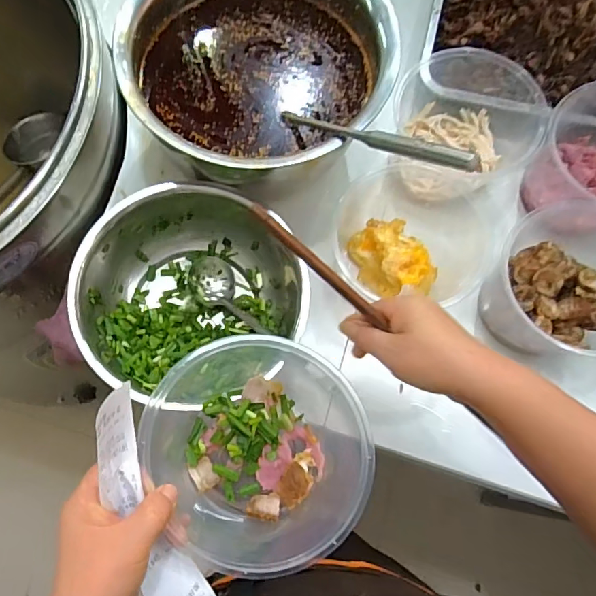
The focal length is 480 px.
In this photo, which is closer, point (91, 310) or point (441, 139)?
point (91, 310)

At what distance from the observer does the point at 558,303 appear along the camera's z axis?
0.606 metres

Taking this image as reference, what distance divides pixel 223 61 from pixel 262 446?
46.0 centimetres

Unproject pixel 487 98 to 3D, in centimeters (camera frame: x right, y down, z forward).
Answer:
(22.8, -24.5, 65.9)

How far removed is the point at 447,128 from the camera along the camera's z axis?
0.682 m

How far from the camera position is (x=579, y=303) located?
60.0 cm

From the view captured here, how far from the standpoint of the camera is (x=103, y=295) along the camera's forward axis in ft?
1.786

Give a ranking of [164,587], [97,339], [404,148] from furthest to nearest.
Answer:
[97,339] → [404,148] → [164,587]

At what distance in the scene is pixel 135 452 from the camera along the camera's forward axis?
12.73 inches

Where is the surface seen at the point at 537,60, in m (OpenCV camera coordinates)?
(0.318, -0.321, 0.738)

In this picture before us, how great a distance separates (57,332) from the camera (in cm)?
55.3

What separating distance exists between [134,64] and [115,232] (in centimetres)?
19.1

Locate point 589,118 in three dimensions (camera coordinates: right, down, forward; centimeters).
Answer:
(35.6, -22.0, 67.8)

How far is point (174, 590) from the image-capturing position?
335mm

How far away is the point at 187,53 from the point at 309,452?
19.21 inches

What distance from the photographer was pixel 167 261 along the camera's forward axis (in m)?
0.604

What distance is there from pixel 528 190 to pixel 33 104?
98.8cm

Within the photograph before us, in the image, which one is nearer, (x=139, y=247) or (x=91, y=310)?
(x=91, y=310)

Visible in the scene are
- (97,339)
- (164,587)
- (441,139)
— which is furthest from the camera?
(441,139)

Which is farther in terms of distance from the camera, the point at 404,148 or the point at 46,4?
the point at 46,4

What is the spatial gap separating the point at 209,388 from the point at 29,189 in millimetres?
299

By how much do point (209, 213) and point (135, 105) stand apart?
147mm

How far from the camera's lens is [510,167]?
0.633 meters
